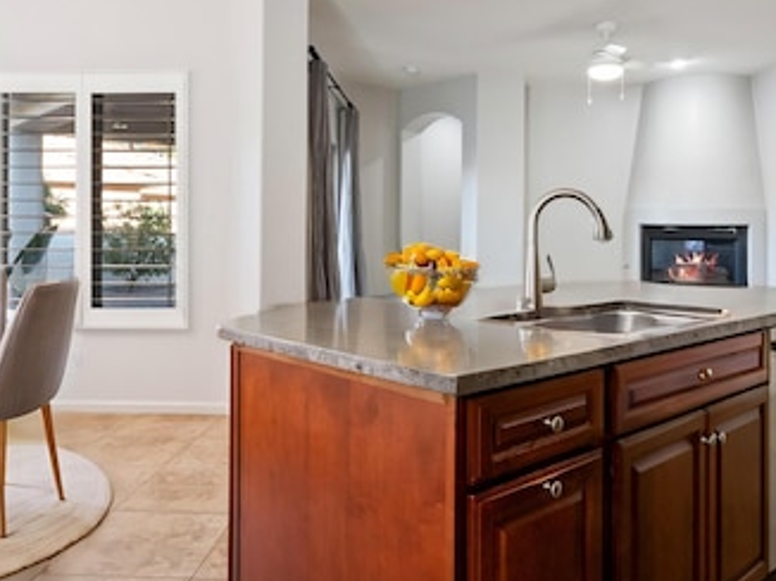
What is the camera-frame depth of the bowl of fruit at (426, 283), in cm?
182.7
